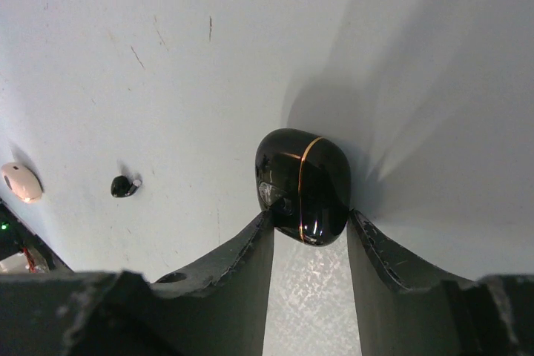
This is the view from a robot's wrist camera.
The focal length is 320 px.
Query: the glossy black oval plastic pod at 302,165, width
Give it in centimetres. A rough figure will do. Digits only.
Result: 4
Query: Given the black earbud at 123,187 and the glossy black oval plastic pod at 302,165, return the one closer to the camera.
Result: glossy black oval plastic pod
